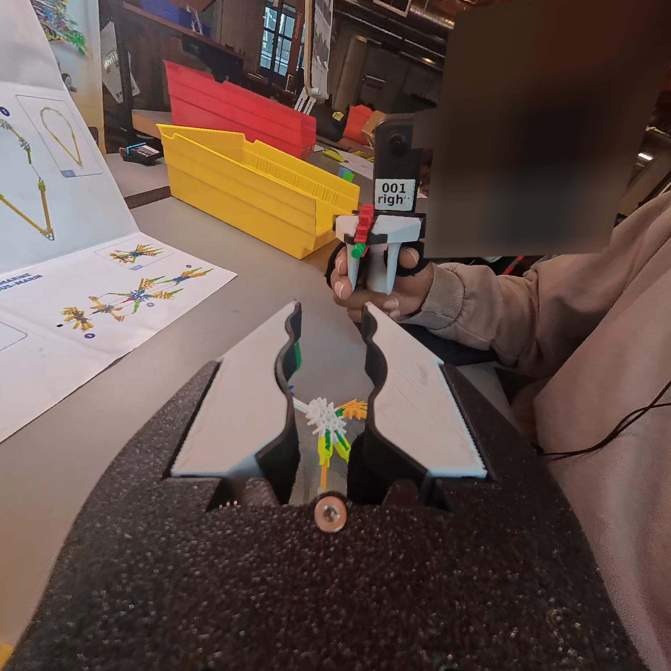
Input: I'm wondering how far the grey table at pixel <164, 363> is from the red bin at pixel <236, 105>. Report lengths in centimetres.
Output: 59.9 cm
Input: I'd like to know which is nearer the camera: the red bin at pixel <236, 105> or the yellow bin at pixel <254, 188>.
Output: the yellow bin
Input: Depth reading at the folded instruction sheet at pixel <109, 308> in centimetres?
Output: 26.9 cm
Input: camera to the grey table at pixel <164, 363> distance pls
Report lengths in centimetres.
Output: 24.3 cm
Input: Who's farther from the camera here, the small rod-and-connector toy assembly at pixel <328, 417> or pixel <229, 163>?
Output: pixel <229, 163>
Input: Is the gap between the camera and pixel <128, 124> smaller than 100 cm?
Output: yes
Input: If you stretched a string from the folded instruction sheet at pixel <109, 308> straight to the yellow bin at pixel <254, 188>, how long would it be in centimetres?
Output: 26.6 cm
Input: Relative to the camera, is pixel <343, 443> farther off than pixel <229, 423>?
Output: yes
